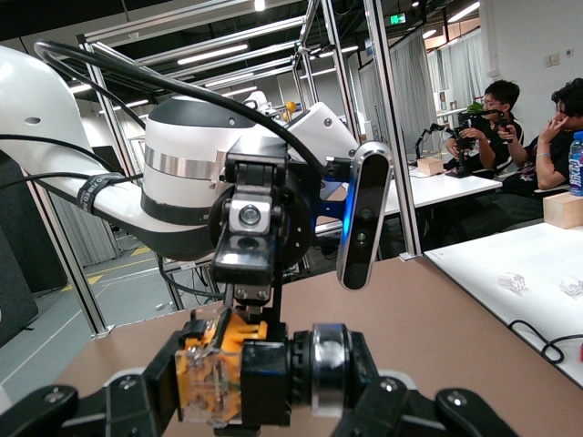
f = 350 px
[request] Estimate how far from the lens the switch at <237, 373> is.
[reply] 0.126 m
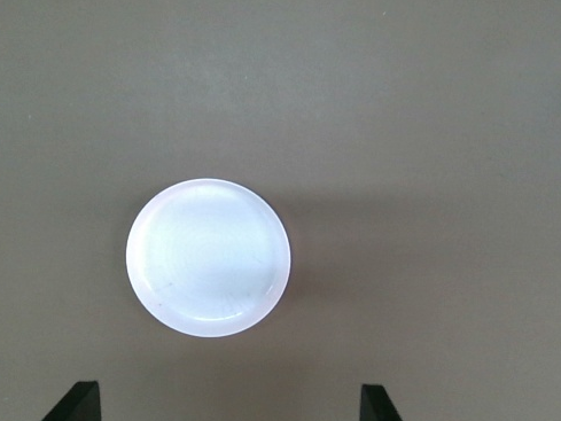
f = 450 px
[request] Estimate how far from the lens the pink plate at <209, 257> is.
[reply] 0.510 m
